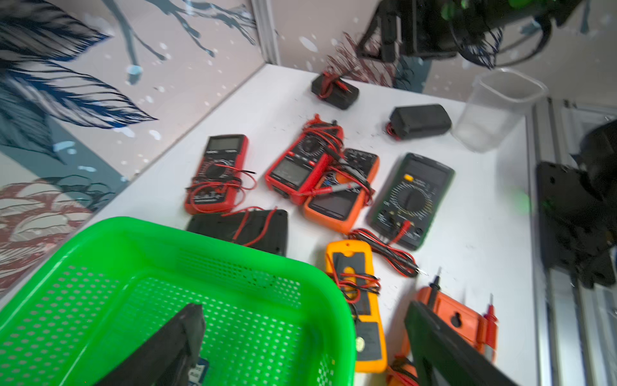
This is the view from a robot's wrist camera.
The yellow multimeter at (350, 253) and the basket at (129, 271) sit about 33 cm from each other.
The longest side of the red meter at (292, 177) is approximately 17 cm.
